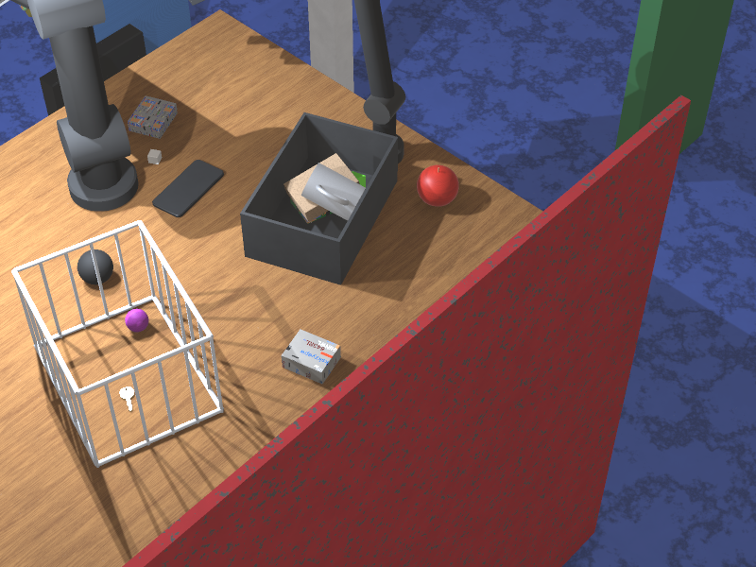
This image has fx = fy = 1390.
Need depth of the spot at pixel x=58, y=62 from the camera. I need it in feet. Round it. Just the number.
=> 8
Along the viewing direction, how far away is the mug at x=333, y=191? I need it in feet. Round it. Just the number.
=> 9
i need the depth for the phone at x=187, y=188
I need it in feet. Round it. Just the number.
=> 9
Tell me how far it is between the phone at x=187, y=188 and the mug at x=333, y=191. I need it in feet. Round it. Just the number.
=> 1
